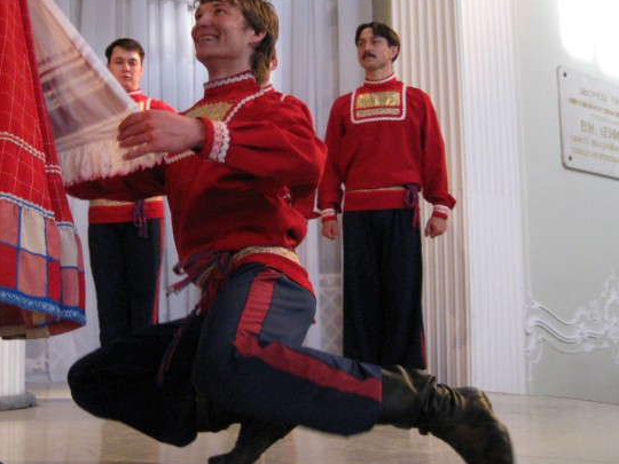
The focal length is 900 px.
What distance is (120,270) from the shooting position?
341 cm

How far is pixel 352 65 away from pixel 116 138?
2.93 metres

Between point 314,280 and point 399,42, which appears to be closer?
point 399,42

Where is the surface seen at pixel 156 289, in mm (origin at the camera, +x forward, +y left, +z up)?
(3430, 584, -219)

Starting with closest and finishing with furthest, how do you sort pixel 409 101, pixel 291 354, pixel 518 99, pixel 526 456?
1. pixel 291 354
2. pixel 526 456
3. pixel 409 101
4. pixel 518 99

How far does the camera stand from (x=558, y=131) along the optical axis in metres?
4.50

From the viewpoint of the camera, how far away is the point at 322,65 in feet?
15.0

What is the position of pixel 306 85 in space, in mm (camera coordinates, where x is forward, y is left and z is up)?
(4552, 14, 742)

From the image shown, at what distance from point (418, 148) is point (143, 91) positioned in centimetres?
190

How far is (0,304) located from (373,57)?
2.08 metres

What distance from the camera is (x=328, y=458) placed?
1.97 metres

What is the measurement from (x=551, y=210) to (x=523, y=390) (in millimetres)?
912

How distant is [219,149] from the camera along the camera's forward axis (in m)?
1.50

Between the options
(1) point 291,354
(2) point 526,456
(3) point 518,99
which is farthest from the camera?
(3) point 518,99

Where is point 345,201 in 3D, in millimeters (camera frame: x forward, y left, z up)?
(3381, -134, 116)

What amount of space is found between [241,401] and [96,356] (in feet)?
1.21

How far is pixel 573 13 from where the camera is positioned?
4708 millimetres

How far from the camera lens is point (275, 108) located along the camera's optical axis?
1.67 m

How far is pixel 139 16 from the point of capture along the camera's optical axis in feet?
15.4

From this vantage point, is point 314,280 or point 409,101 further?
point 314,280

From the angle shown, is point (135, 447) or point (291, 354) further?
point (135, 447)

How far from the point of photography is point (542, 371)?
4.18 m

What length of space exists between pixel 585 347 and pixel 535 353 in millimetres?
455
